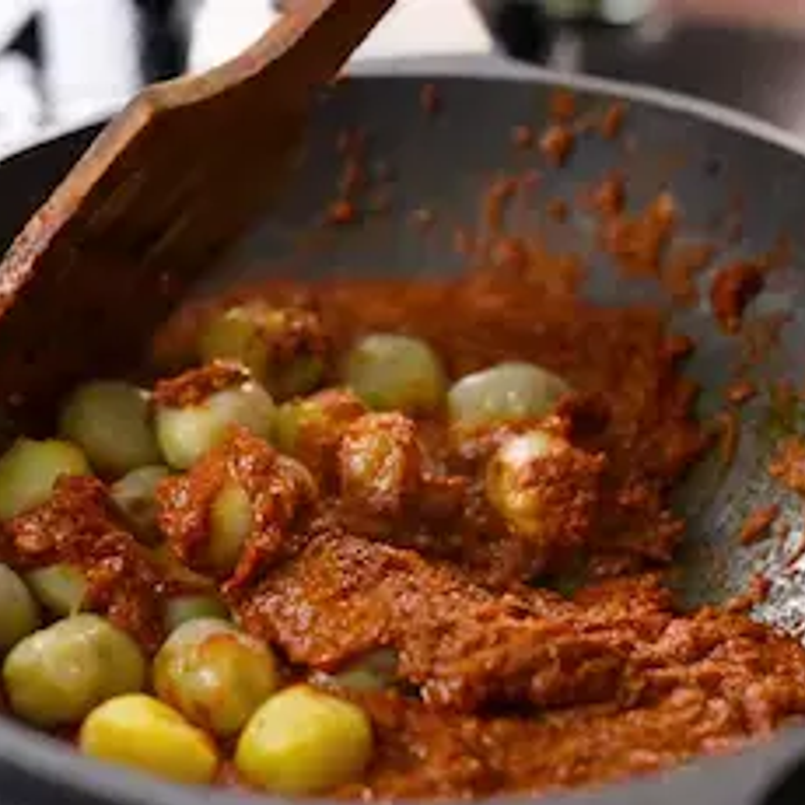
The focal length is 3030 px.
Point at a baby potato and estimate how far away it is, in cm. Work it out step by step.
Pixel: (71, 670)
Edges: (8, 694), (138, 645)
Size in pixels = sqrt((138 - 8)**2 + (694 - 645)**2) = 139 px
Physical size ~ 3.6 cm
Distance = focal length * physical size / size in pixels = 3030 * 3.6 / 139 = 78.5 cm
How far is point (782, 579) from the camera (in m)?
0.851
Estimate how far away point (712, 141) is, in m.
0.892
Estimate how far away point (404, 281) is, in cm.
94.5
